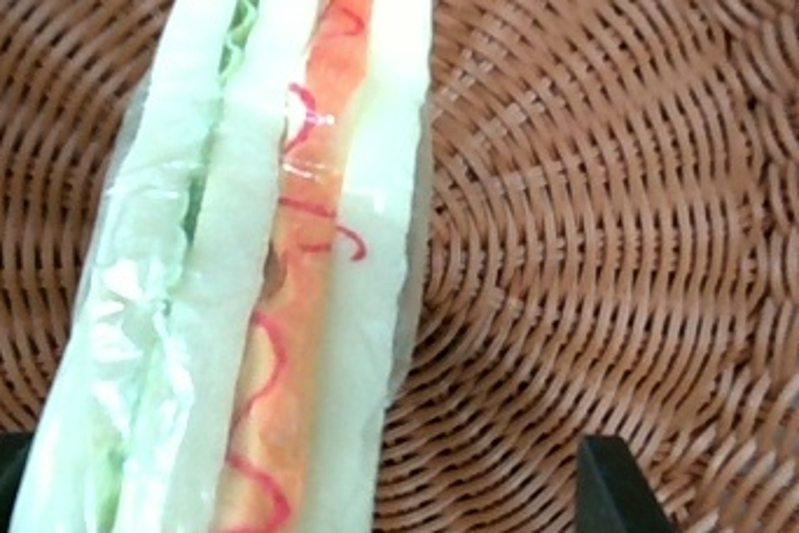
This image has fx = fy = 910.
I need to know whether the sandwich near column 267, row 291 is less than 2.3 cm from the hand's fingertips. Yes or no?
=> No
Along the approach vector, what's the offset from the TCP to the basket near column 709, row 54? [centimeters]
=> Around 8.3 cm to go.
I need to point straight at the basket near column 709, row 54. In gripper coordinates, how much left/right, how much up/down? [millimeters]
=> It's 96 mm right and 67 mm up.
